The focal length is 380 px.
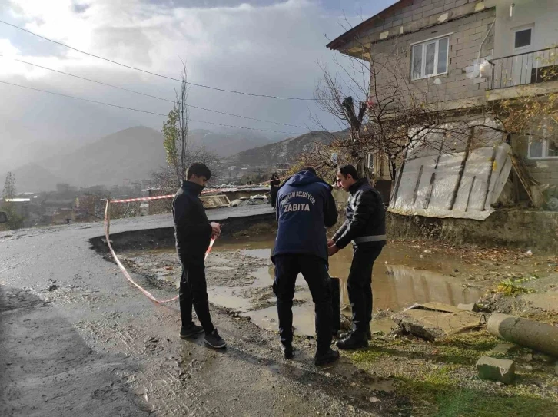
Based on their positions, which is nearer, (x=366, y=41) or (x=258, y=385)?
(x=258, y=385)

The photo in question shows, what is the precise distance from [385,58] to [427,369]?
1454 cm

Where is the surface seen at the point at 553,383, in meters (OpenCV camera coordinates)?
(1.94, 1.24, 2.71)

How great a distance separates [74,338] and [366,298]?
310 centimetres

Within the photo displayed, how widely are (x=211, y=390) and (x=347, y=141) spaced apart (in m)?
12.0

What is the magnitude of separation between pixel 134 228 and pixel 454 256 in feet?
30.1

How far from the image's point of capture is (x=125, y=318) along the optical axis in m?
4.69

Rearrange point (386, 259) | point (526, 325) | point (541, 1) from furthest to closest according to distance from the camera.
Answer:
1. point (541, 1)
2. point (386, 259)
3. point (526, 325)

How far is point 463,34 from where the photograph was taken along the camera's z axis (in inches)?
521

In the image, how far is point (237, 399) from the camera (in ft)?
9.00

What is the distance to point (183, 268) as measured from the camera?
385 centimetres

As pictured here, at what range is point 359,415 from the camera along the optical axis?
2.48 meters

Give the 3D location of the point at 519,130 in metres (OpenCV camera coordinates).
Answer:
(6.85, -2.23, 10.88)

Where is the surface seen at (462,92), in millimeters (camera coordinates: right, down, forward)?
(6371, -4034, 13305)

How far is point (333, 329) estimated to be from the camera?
4031 mm

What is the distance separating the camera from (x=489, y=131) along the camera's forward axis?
11430 mm

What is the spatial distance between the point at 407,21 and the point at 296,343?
14618mm

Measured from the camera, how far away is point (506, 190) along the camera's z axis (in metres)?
10.6

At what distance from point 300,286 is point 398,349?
3.75 metres

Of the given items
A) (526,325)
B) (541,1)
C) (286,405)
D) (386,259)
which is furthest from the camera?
(541,1)

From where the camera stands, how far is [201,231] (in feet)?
12.3

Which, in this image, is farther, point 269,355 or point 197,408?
point 269,355
